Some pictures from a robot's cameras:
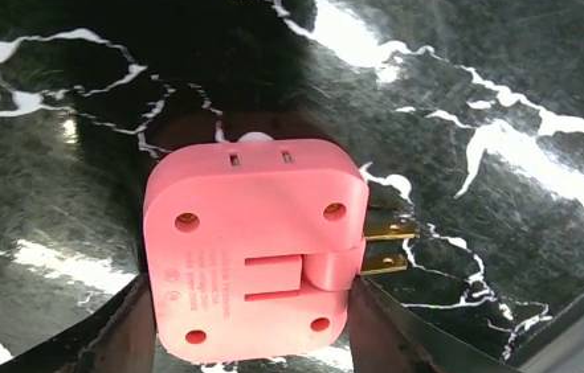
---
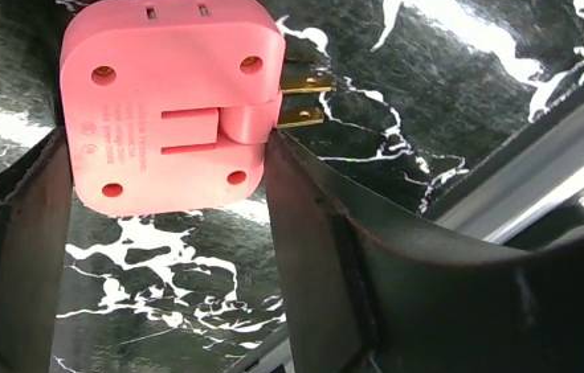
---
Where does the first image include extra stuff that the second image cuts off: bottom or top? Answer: top
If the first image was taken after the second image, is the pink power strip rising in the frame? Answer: no
